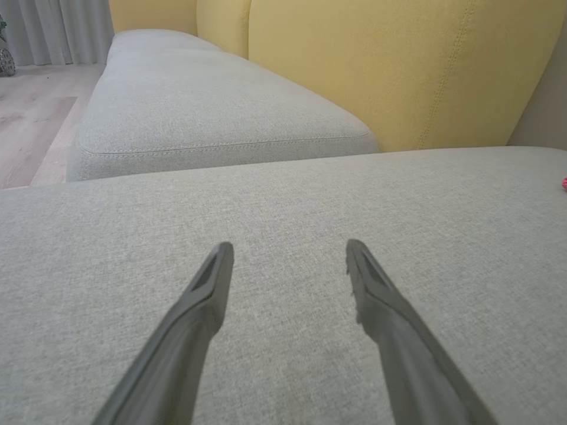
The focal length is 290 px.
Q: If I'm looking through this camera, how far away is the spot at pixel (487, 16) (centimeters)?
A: 46.0
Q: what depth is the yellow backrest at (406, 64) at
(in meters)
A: 0.557
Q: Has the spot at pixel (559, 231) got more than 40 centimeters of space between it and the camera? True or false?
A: False
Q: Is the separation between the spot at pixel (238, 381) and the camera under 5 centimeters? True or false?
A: False
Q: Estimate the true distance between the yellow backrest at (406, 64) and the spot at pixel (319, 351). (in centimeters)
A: 59.6
